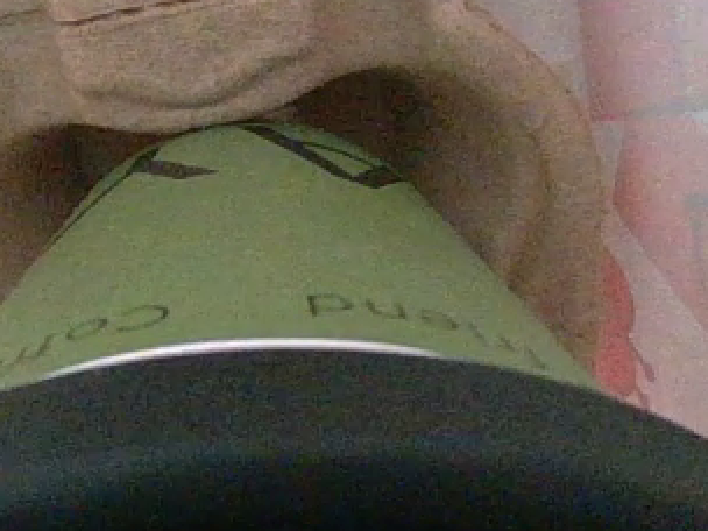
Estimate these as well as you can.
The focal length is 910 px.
depth from camera for point (206, 338)
Answer:
0.064 m
Estimate how far from the lens point (450, 199) is.
Answer:
0.160 m
Who's farther from the camera here, point (671, 387) or point (287, 499)?
Answer:
point (671, 387)
How far away does point (487, 322) sit from the point where this was shot?
Answer:
0.080 m
Tell which is farther away: point (101, 259) or point (669, 47).
Answer:
point (669, 47)
I'd like to know the distance between point (101, 259) and point (287, 499).
Answer:
0.046 m
